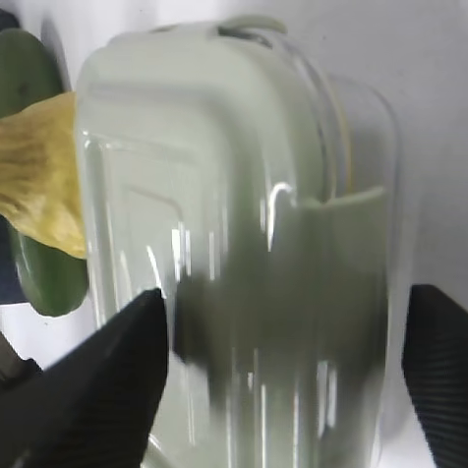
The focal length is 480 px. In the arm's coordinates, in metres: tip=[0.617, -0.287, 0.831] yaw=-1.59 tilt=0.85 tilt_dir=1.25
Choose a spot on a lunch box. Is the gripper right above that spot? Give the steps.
Lunch box: pixel (239, 255)
Where the gripper would land: (284, 319)
Error right in the picture ≈ 0.008 m, ignoring height (the point only appears left of the landing spot because of the viewpoint)
Error up in the picture ≈ 0.022 m
Picture right, in the arm's axes = (cos(yaw), sin(yaw)) = (cos(-1.59), sin(-1.59)) = (-0.019, -1.000)
Picture up, in the arm's axes = (-sin(yaw), cos(yaw)) = (1.000, -0.019)
Move = error right · picture right + error up · picture up = 0.008 · (-0.019, -1.000) + 0.022 · (1.000, -0.019) = (0.022, -0.008) m
Goal = tip + move = (0.617, -0.287) + (0.022, -0.008) = (0.639, -0.295) m
Length of the move = √(0.022² + (-0.008)²) = 0.023 m
Lined up (within 0.02 m)? 0.023 ≥ 0.02, so no
